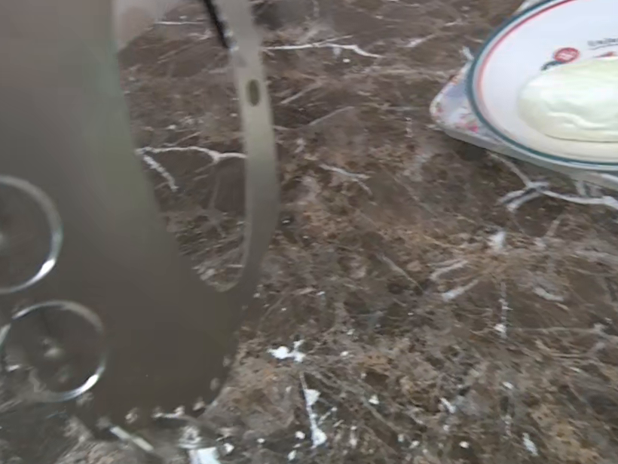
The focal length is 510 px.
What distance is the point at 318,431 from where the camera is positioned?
26.9 cm

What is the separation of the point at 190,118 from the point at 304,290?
0.27m

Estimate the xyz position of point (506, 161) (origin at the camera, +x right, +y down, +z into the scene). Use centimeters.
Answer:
(13.9, -4.5, 34.4)

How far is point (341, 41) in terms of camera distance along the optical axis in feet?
1.73

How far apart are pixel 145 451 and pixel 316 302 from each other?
0.13 metres

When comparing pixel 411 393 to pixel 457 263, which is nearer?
pixel 411 393

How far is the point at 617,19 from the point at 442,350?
0.942 ft

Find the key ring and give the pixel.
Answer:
[60, 239]

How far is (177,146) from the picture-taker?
500 mm

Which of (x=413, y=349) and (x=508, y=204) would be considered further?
(x=508, y=204)

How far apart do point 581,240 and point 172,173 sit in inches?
13.57

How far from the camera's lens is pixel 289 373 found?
0.30 metres

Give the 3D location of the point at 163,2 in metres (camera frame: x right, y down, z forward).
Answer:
(-0.214, -0.321, 0.791)

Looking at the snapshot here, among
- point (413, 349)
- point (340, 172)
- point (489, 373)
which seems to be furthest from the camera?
point (340, 172)

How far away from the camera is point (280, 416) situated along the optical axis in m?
0.28

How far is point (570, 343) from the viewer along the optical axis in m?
0.25

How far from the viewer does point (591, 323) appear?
0.829ft

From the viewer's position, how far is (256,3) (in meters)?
0.65
